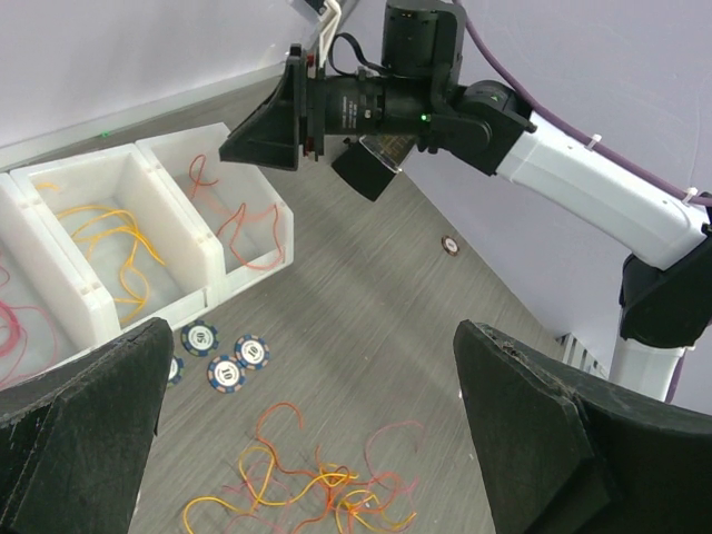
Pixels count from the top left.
Checking: how far is the spot at (307, 357) from my camera right now? Give it in cm.
Answer:
around 56.8 centimetres
Between the spot at (565, 33) and the spot at (617, 435), how far is it? Give it in cm.
Answer:
around 78.6 centimetres
Is the spot at (243, 315) set back farther from the camera than the spot at (565, 33)? Answer yes or no.
Answer:
no
nearer the camera? the spot at (620, 63) or the spot at (312, 114)
Answer:
the spot at (312, 114)
